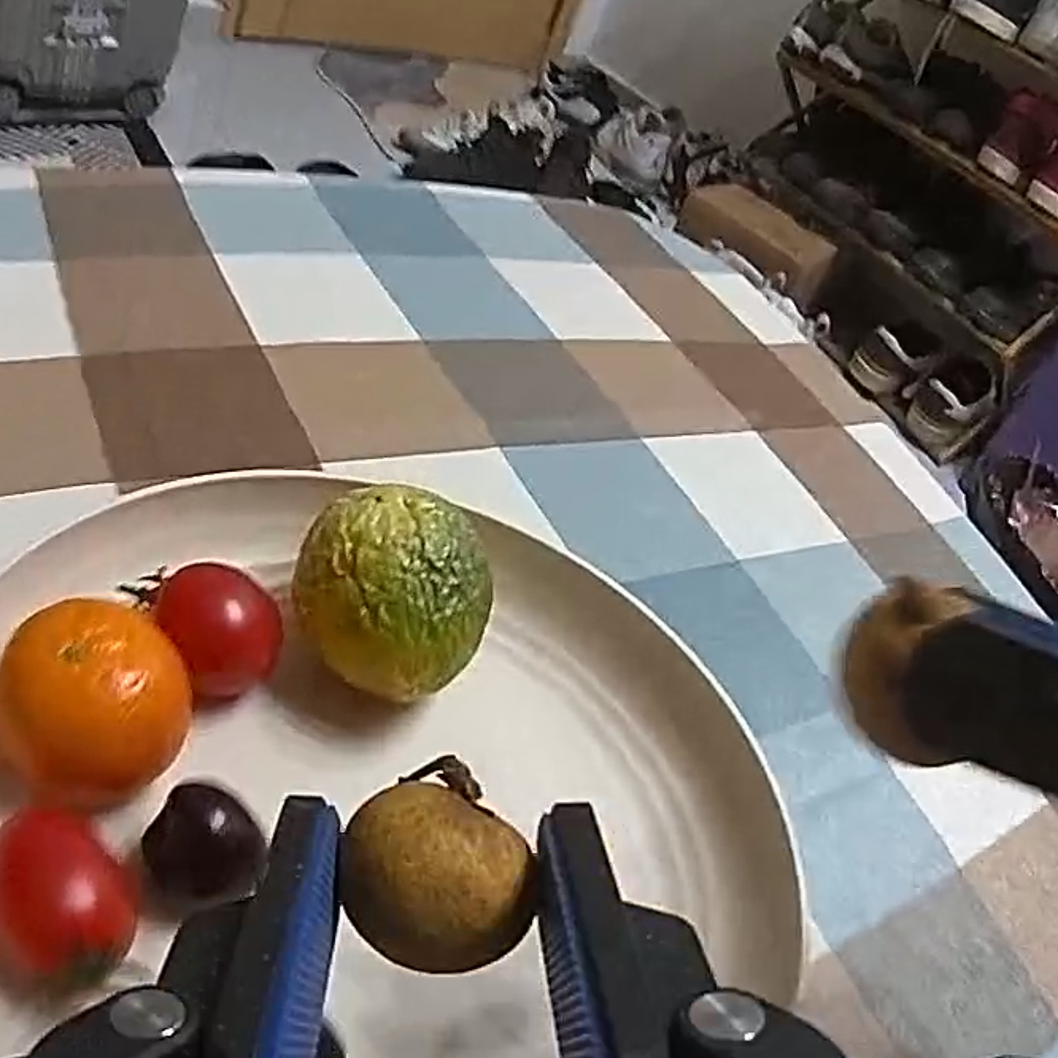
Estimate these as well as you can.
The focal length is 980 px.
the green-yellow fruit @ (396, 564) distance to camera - 21 cm
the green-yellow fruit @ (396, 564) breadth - 4 cm
